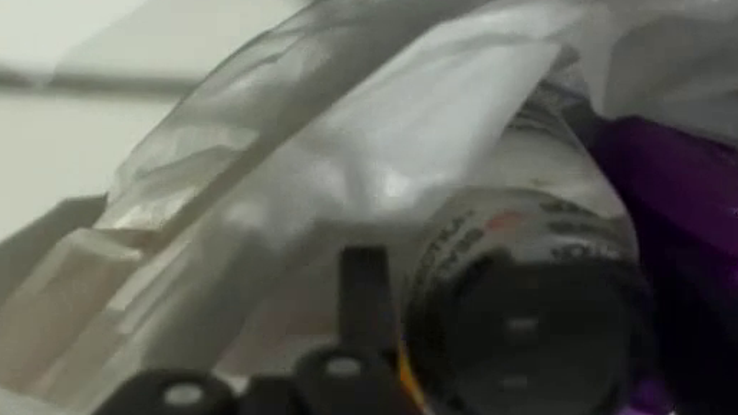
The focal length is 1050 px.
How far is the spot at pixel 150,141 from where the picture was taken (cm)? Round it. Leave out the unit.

22

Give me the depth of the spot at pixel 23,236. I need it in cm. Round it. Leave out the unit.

24

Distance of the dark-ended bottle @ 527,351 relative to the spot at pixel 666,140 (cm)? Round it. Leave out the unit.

7

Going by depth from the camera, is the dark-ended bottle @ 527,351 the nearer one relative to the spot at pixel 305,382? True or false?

false

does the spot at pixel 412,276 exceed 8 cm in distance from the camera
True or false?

true

